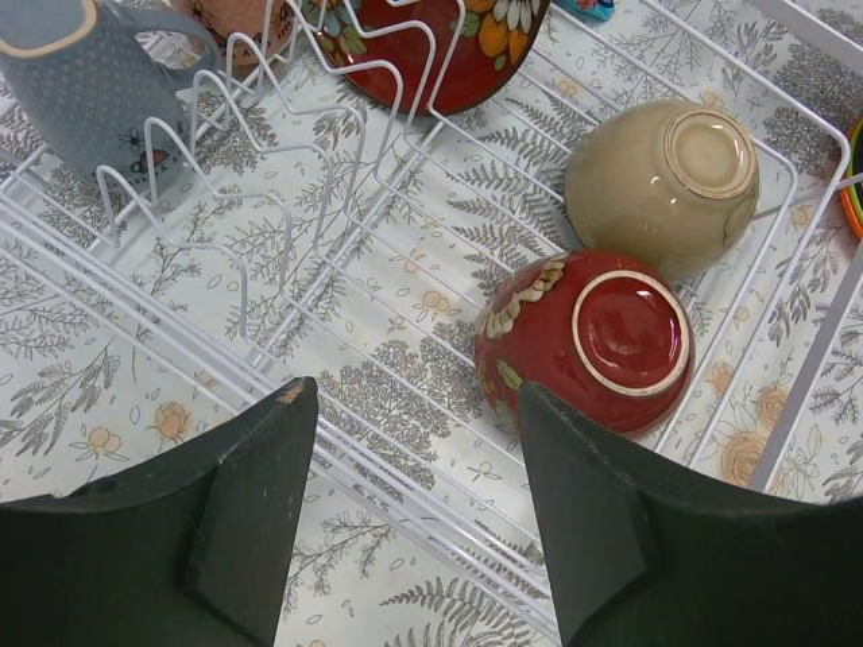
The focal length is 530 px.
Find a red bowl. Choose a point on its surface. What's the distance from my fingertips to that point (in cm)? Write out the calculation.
Where the fingertips would meet: at (416, 392), depth: about 14.9 cm
Red bowl: at (585, 324), depth: about 23.9 cm
Ahead = object depth - fingertip depth = 23.9 - 14.9 = 9.0 cm
Right of the fingertips: about 7.6 cm
Down from the fingertips: about -2.0 cm
Total distance = sqrt(ahead^2 + right^2 + down^2) = sqrt(9.0^2 + 7.6^2 + (-2.0)^2) = 11.9 cm
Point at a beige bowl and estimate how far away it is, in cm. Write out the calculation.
Location: (664, 185)
Opposite edges: (577, 148), (749, 218)
Span in the image = sqrt((749 - 577)^2 + (218 - 148)^2) = 186 px
Actual span: about 10.2 cm
Distance = focal length * actual span / span in the image = 530 * 10.2 / 186 = 29.1 cm
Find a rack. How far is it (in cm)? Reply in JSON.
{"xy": [304, 290], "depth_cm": 31.8}
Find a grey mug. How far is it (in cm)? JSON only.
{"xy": [88, 86], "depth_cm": 24.0}
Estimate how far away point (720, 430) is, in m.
0.329
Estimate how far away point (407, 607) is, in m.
0.288
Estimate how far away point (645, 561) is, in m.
0.066
